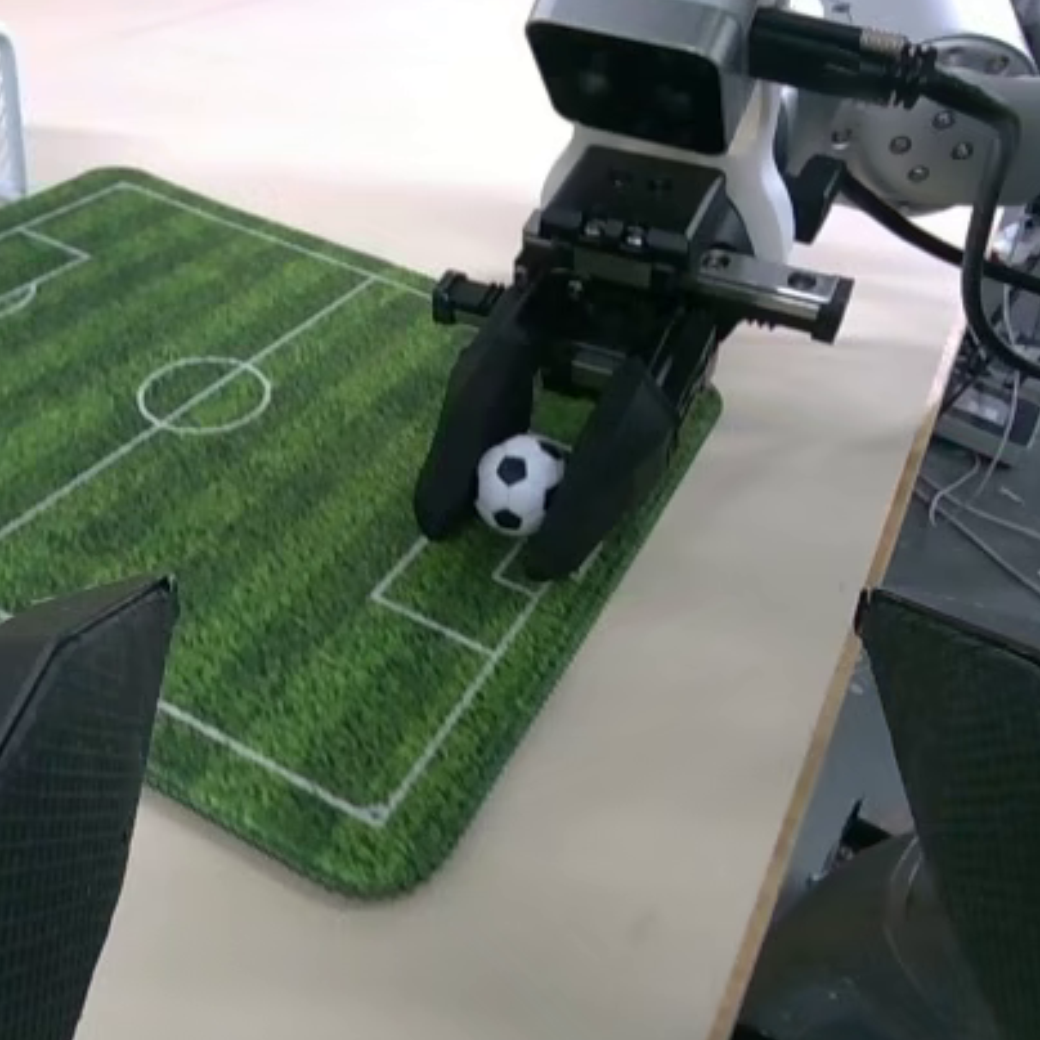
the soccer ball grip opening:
17 mm.
